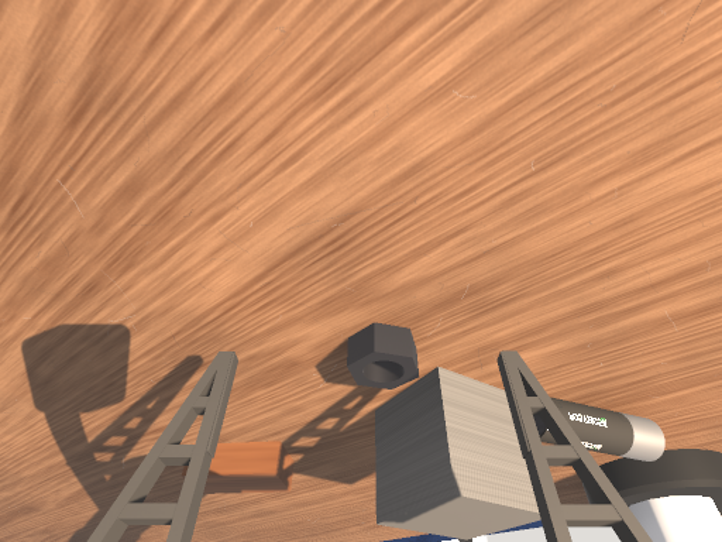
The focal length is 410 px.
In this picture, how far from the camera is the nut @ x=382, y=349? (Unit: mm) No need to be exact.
151 mm
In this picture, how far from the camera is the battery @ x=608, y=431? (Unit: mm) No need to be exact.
191 mm
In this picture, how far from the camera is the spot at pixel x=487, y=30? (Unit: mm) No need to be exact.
86 mm
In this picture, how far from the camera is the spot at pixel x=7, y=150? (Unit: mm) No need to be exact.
108 mm
